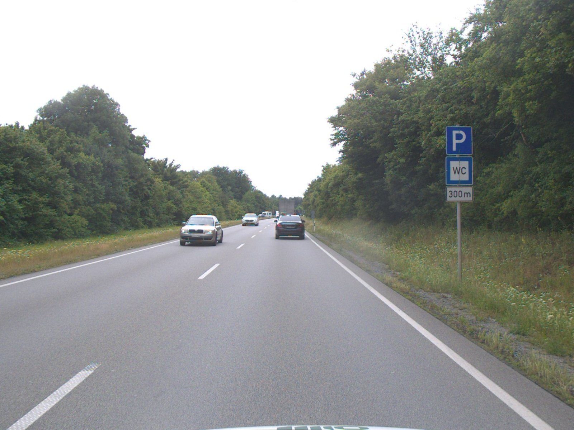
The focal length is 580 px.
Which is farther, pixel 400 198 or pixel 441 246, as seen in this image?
pixel 400 198

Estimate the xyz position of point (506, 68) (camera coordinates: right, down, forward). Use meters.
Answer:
(5.85, -3.73, 15.34)

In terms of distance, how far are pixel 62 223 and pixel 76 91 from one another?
2842 centimetres

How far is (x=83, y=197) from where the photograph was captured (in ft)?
148

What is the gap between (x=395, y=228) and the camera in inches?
1345

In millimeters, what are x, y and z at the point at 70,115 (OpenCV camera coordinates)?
(-22067, -9636, 59248)

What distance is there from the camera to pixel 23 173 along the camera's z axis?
1419 inches

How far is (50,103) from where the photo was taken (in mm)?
61962

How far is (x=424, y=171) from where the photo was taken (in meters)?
28.3

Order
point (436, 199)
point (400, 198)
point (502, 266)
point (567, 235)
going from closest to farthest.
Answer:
point (567, 235), point (502, 266), point (436, 199), point (400, 198)

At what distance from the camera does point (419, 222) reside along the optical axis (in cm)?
3117

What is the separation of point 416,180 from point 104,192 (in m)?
28.4

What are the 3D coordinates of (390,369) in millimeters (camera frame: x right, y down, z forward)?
(1033, 1479, 5797)

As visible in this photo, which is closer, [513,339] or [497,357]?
[497,357]

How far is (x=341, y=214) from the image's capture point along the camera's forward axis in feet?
241

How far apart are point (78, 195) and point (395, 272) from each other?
34.5 m

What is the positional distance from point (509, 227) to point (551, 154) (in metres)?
4.38

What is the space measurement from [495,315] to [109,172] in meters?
45.5

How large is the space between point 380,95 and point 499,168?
16.0m

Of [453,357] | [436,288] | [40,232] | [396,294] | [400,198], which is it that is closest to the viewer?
[453,357]

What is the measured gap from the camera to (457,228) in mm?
24458

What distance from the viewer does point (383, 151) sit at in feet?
110
